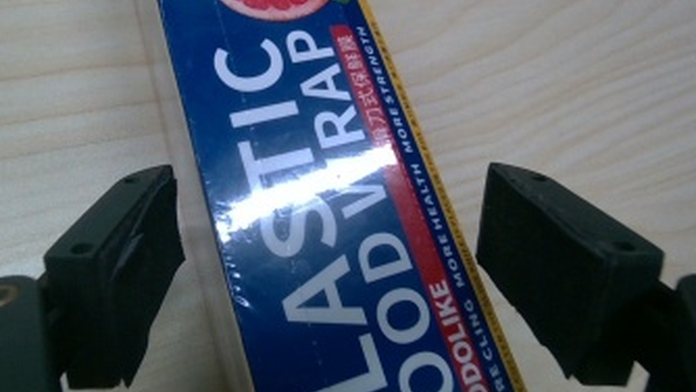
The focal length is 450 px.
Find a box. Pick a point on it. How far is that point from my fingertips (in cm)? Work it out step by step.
Where the fingertips would meet: pixel (324, 195), depth: about 11.4 cm
Box: pixel (371, 336), depth: about 7.8 cm
Forward = object depth - fingertip depth = 7.8 - 11.4 = -3.6 cm
Right of the fingertips: about 0.5 cm
Down from the fingertips: about 2.2 cm
Straight-line distance = sqrt(forward^2 + right^2 + down^2) = sqrt((-3.6)^2 + 0.5^2 + 2.2^2) = 4.2 cm
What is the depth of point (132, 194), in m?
0.08
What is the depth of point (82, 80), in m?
0.14
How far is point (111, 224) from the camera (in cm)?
7.1
